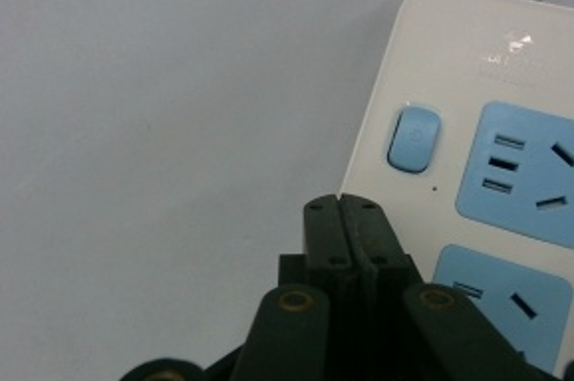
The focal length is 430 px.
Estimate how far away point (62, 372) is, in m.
0.16
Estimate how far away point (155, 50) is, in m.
0.17
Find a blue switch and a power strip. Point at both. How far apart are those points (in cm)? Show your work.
Blue switch: at (420, 122), depth ≈ 12.1 cm
Power strip: at (495, 137), depth ≈ 11.9 cm
Gap in the image plane ≈ 2.1 cm
Depth gap = 12.1 - 11.9 = 0.2 cm
Distance = √(gap in the image plane² + depth gap²) = √(2.1² + 0.2²) = 2.1 cm
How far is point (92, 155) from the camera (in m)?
0.17
